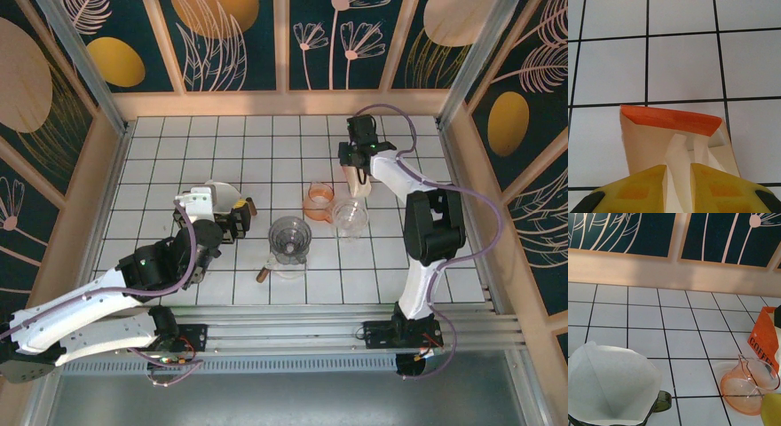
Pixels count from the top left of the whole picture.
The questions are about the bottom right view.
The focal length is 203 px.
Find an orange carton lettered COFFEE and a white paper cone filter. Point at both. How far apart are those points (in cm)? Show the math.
Orange carton lettered COFFEE: at (766, 339), depth: about 49.0 cm
White paper cone filter: at (608, 384), depth: about 25.6 cm
Gap across the image: about 32.9 cm
Depth gap = 49.0 - 25.6 = 23.4 cm
Straight-line distance = sqrt(gap across the image^2 + depth gap^2) = sqrt(32.9^2 + 23.4^2) = 40.4 cm
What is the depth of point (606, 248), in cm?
58.7
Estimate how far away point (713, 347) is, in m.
0.536
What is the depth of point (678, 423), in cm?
38.0
